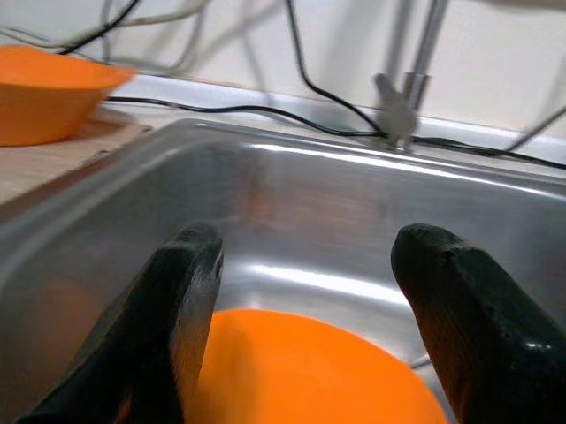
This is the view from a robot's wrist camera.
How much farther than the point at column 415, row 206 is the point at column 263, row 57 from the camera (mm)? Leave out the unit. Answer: 63
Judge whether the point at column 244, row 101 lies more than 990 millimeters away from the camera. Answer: no
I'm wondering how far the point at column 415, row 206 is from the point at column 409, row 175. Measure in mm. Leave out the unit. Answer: 37
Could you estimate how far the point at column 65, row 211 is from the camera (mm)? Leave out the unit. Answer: 206
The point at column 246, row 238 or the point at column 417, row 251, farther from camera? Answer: point at column 246, row 238
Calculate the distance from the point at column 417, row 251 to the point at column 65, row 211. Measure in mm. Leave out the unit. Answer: 198
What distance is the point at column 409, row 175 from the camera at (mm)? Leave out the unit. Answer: 396
